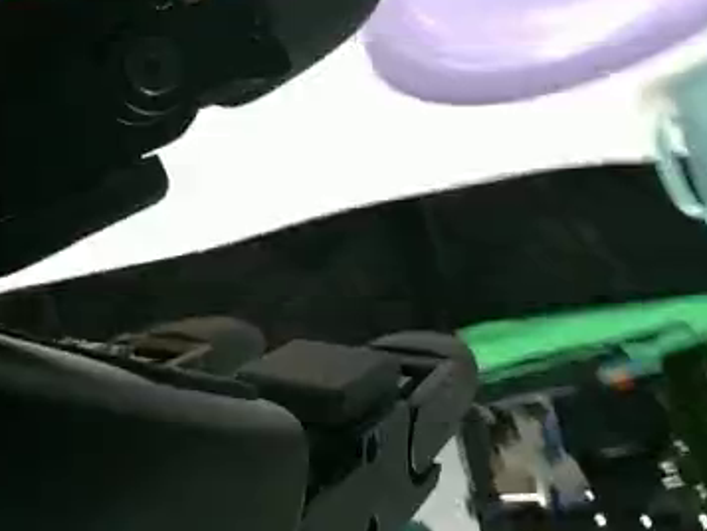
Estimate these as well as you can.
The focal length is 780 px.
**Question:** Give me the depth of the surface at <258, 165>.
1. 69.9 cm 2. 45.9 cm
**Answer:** 2

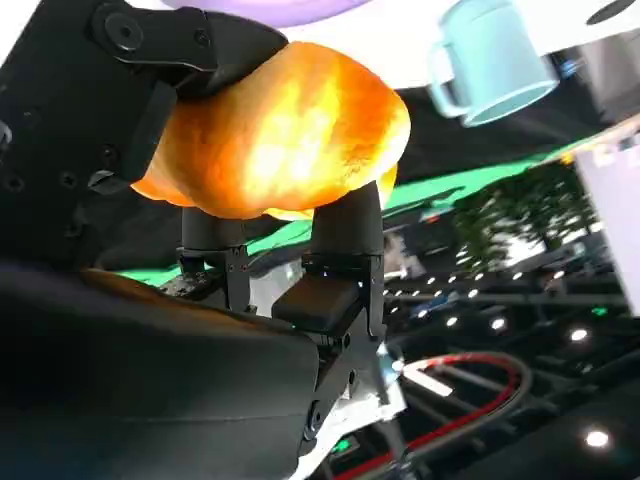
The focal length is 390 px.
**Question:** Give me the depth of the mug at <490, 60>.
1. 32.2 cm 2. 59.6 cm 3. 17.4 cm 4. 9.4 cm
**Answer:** 1

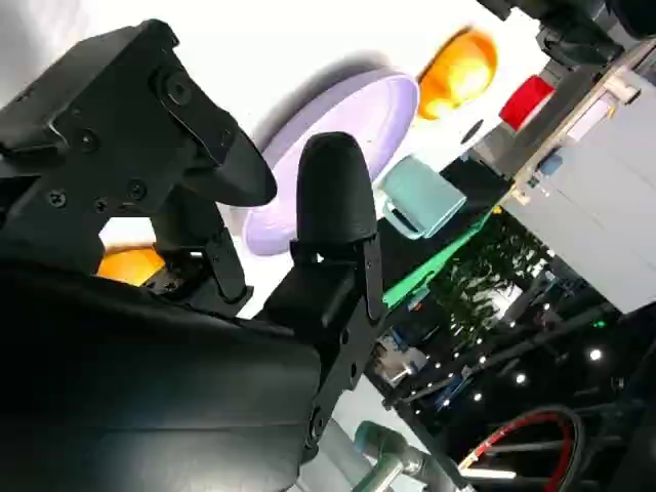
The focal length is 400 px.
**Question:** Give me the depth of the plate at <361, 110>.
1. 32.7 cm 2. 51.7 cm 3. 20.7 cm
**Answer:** 1

